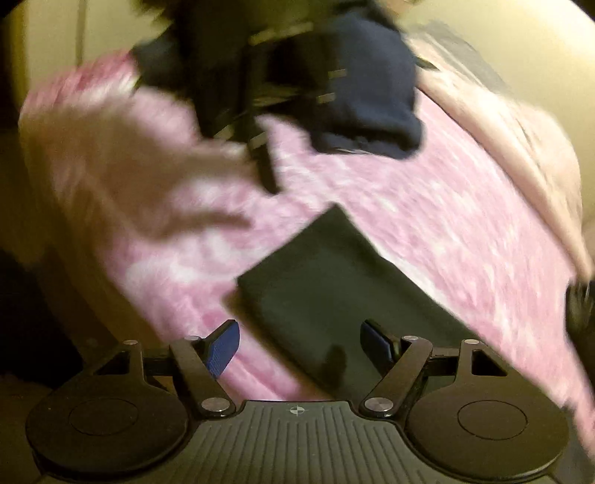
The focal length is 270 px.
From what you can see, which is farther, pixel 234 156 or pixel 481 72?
pixel 481 72

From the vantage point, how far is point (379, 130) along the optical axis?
1.136ft

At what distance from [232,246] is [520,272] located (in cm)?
53.8

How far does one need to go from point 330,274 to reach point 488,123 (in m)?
1.008

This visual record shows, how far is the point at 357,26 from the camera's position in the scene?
0.250 meters

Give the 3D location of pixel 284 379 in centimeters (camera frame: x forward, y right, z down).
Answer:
(16.4, -0.7, 7.8)

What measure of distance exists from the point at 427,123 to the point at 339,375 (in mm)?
676

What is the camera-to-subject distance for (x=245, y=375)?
0.512 ft

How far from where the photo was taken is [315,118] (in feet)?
0.991

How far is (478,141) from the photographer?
0.785 meters

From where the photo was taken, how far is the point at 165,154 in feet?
0.715

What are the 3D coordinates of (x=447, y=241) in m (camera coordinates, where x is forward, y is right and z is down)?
(0.323, 0.196, -0.020)

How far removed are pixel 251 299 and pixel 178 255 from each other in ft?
0.197

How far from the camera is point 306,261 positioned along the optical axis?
0.666ft

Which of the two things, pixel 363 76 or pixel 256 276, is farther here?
pixel 363 76

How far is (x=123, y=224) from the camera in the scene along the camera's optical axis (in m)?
0.175

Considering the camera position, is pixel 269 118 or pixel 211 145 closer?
pixel 211 145

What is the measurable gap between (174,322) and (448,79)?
120.9 cm

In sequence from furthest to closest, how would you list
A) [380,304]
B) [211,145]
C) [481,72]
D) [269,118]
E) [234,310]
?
[481,72] → [269,118] → [211,145] → [380,304] → [234,310]

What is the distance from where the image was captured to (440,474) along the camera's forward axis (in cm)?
3.3

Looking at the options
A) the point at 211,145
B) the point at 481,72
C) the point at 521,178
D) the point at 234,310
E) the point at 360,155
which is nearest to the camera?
the point at 234,310

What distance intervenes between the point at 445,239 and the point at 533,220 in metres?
0.723

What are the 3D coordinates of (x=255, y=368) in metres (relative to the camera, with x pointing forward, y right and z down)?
(0.161, -0.025, 0.069)
